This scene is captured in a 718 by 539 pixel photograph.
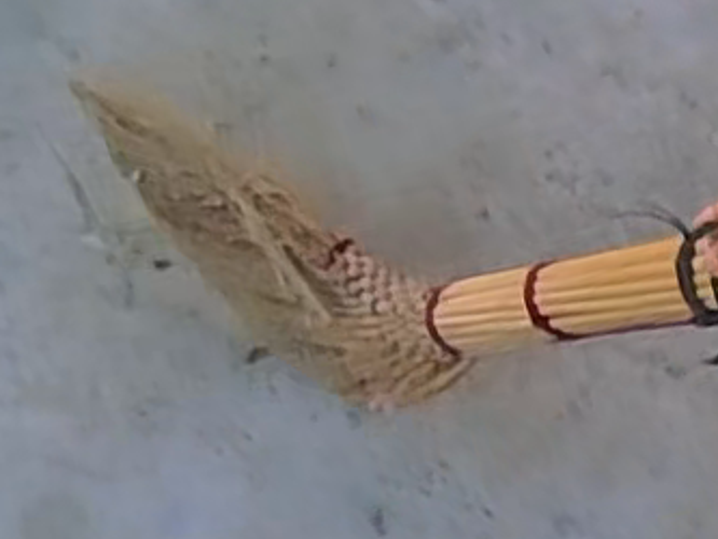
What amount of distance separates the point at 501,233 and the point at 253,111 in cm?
25.5

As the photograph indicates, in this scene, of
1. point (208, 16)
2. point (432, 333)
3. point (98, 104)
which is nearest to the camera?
point (432, 333)

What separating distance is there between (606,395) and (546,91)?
296 mm

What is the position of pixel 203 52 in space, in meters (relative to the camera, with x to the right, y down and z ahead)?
(-0.139, -0.198, 1.226)

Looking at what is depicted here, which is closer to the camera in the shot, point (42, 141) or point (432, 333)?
point (432, 333)

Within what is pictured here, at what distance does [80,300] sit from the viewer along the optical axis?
3.965ft

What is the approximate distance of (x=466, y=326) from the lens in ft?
2.75

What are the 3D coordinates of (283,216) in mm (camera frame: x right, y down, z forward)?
(-53, -37, 950)

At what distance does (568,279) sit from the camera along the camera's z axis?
2.474 feet

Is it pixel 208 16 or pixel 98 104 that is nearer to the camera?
pixel 98 104

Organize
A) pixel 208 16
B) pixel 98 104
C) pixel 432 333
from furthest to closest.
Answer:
pixel 208 16 → pixel 98 104 → pixel 432 333

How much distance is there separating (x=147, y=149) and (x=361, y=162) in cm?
22.8

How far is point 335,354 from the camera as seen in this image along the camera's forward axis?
0.99 m

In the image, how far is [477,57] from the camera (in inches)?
48.28

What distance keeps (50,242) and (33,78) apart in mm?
164

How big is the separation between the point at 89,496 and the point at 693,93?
66.7 centimetres

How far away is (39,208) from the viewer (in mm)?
1236

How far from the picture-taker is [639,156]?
118.6 centimetres

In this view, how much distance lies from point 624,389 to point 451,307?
33.5cm

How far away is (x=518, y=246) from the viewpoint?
1184 millimetres

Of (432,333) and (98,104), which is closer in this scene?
(432,333)

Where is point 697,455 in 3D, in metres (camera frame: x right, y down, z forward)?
(0.300, 0.165, 1.100)

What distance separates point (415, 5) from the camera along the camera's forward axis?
1246 millimetres
